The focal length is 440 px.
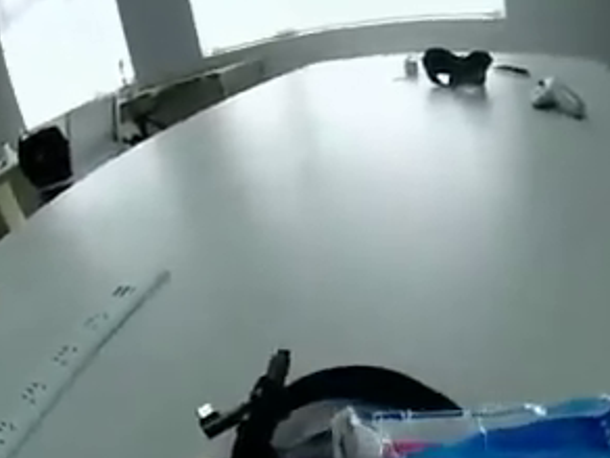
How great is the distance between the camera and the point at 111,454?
21.6 centimetres

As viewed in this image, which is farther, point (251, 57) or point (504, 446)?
point (251, 57)

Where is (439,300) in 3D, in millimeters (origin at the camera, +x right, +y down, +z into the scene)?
(87, 44, 273)

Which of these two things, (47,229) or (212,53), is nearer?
(47,229)

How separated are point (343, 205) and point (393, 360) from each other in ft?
0.720

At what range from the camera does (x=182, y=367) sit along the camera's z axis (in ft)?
0.890

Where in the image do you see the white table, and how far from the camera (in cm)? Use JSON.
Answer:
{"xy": [441, 222], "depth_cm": 36.4}

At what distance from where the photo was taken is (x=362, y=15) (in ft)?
7.222

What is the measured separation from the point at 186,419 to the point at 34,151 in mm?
2278

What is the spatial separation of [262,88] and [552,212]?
1.191 metres

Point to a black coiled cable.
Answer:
(312,410)

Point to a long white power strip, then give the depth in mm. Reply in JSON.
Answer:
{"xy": [49, 396], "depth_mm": 278}

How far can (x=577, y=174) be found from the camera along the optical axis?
0.411m

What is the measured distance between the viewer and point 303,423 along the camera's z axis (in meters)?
0.206

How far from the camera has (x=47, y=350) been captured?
13.20 inches

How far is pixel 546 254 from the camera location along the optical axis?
0.295m

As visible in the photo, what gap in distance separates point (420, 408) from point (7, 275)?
0.614m

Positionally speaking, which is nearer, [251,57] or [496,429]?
[496,429]

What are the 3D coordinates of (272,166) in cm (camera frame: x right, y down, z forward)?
(-4.4, -8.6, 59.6)

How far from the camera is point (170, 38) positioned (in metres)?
2.695
